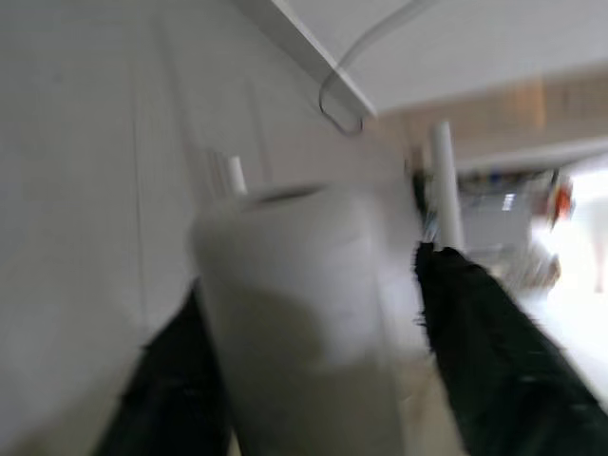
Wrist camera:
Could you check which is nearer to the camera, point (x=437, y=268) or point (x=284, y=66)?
That's point (x=437, y=268).
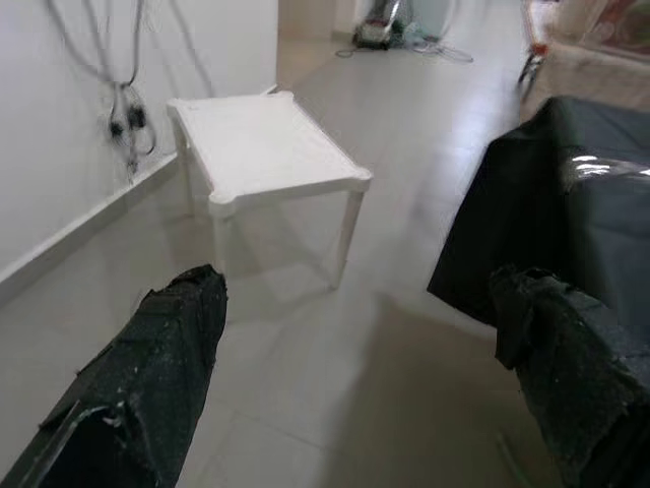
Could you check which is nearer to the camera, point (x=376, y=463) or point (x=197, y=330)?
That's point (x=197, y=330).
